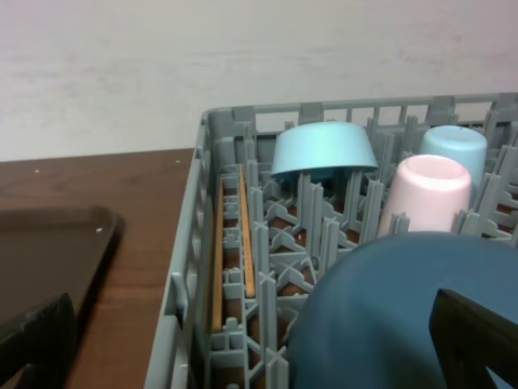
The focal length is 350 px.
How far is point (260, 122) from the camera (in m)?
0.516
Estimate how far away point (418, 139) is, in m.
0.459
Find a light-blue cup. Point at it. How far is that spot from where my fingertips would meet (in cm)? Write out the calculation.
Where the fingertips would meet: pixel (251, 321), depth ≈ 9.5 cm
Light-blue cup: pixel (453, 142), depth ≈ 33.0 cm
Ahead = object depth - fingertip depth = 33.0 - 9.5 = 23.5 cm
Right of the fingertips ≈ 19.1 cm
Down from the fingertips ≈ -8.3 cm
Distance = √(ahead² + right² + down²) = √(23.5² + 19.1² + (-8.3)²) = 31.4 cm
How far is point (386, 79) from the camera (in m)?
0.575
